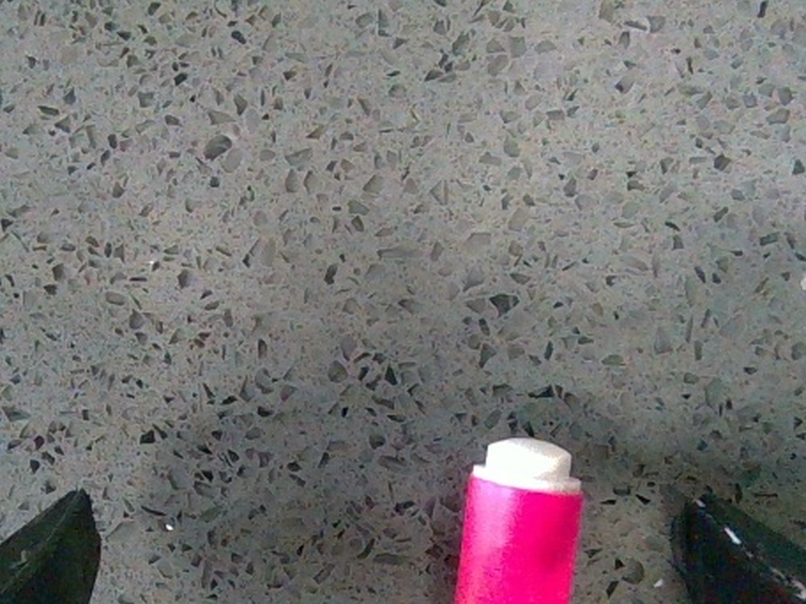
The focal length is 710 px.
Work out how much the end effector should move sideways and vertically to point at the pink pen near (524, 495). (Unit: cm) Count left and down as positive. -1.8, -1.0
